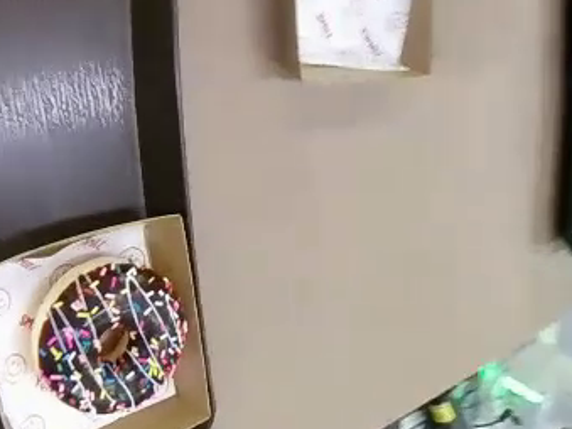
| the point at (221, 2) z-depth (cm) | 39 |
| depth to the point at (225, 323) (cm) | 43 |
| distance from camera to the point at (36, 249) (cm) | 34 |
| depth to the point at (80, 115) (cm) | 34 |
